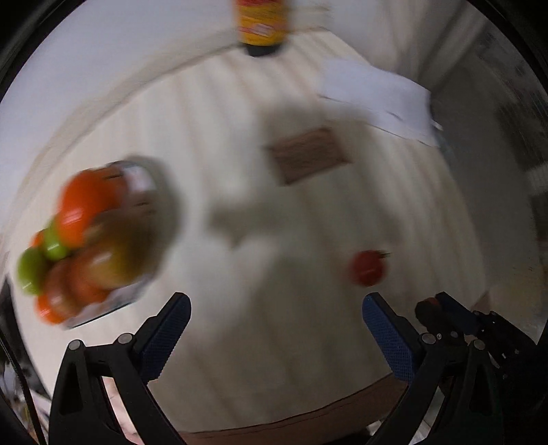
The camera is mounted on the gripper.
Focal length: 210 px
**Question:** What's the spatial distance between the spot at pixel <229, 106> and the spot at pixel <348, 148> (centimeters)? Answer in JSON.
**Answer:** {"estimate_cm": 13.5}

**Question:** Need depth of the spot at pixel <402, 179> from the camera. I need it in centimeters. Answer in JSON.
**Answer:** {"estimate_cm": 18.1}

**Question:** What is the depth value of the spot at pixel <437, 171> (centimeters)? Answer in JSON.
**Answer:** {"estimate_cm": 18.1}

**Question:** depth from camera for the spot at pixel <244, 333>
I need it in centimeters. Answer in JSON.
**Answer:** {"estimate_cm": 17.2}

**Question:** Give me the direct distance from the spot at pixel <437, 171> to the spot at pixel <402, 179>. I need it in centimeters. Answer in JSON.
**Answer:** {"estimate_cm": 5.9}

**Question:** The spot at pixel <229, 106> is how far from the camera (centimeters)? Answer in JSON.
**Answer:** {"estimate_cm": 19.9}

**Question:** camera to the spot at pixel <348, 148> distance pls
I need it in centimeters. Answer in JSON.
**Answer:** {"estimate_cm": 18.7}

